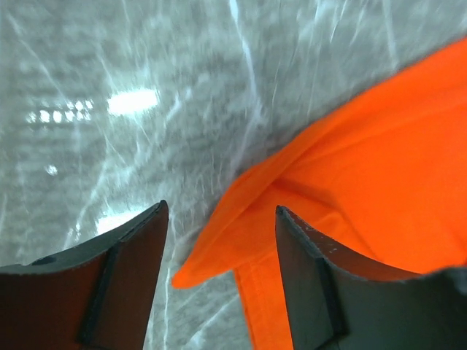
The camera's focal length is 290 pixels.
How far left/right must the TCP travel to sit in line with the cloth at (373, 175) (inches)? Reply in plain English. Answer: Measured left/right from the fingertips, the cloth sits 4.6 inches to the right.
How far ahead of the fingertips is the cloth, measured along the gripper's pointing direction (inches)? Reply in plain English. Answer: Measured along the approach axis, the fingertips are short of the cloth by 2.6 inches.
